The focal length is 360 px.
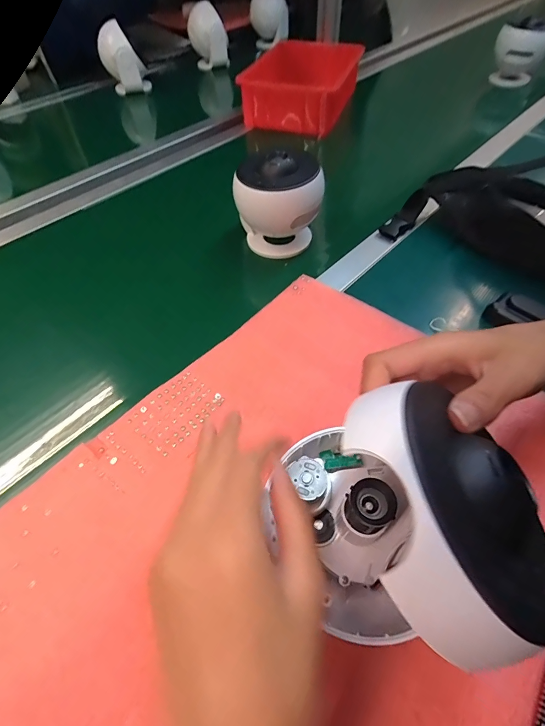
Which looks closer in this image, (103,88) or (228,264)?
(228,264)

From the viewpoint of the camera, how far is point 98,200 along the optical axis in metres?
0.631

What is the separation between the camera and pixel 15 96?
919mm

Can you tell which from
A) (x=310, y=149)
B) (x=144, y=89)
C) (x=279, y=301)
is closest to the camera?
(x=279, y=301)

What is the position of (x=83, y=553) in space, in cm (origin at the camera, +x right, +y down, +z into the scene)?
(-14.6, 14.7, 27.6)

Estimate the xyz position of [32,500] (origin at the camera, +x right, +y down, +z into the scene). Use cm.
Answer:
(-20.0, 11.5, 29.8)

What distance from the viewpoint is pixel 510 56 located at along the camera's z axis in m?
0.832

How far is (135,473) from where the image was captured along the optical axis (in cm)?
31.1

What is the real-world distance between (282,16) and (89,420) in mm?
1400

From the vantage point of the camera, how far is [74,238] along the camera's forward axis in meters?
0.617

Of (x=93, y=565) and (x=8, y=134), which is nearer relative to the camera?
(x=93, y=565)

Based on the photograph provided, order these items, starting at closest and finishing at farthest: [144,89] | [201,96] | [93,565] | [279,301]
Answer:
[93,565], [279,301], [144,89], [201,96]

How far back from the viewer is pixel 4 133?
1.016 m

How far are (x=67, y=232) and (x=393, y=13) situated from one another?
1317 mm

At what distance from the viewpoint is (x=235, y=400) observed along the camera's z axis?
353mm

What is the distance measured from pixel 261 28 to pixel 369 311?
1307 millimetres

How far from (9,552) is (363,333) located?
1.219ft

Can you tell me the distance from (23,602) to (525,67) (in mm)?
1277

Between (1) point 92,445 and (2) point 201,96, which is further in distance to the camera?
(2) point 201,96

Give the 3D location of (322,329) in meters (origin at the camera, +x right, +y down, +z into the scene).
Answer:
(0.056, -0.037, 0.402)

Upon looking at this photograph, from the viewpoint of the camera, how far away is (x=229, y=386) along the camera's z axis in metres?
0.361

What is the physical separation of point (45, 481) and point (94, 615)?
117 millimetres

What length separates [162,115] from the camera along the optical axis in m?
1.221
